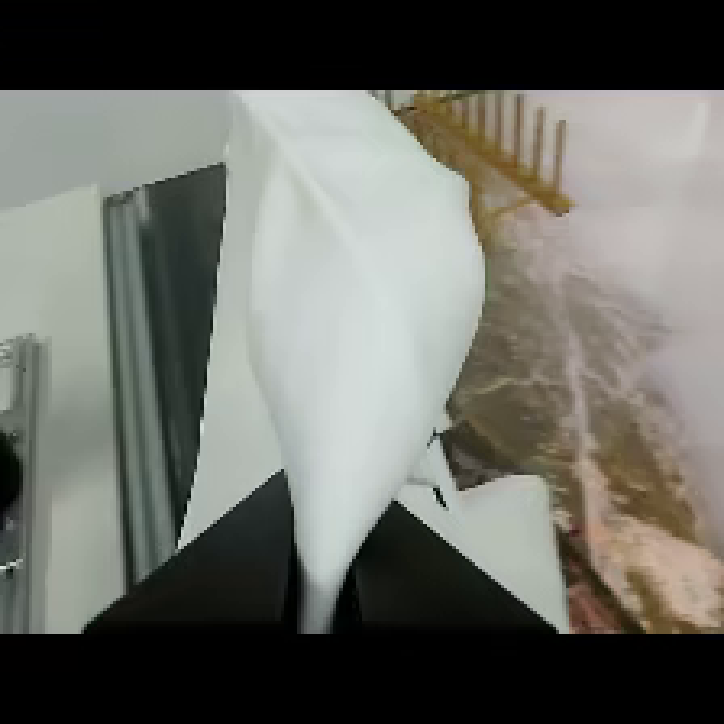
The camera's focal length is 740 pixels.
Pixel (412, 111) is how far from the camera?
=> about 108.2 centimetres
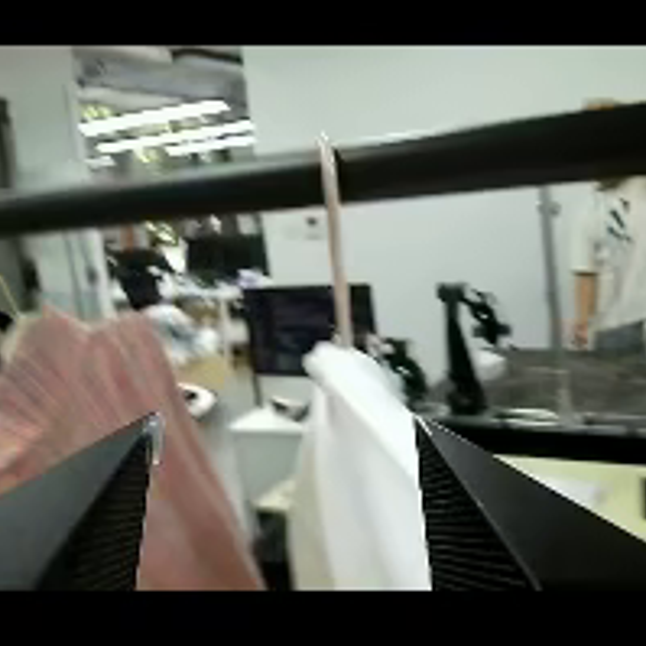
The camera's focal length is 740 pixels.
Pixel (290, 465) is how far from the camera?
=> about 243.2 centimetres
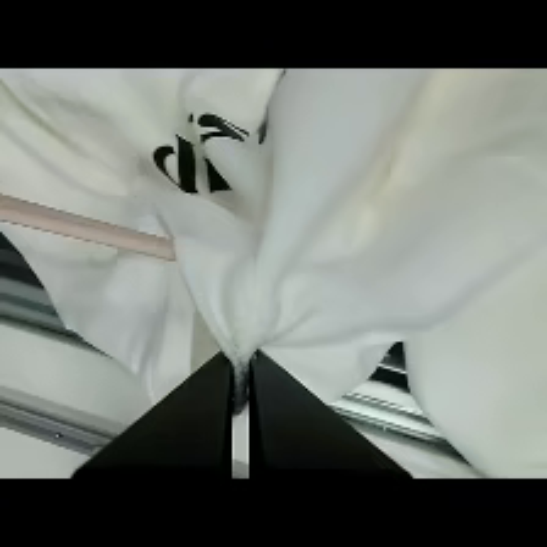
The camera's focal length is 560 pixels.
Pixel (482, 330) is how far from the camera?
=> about 44.2 centimetres
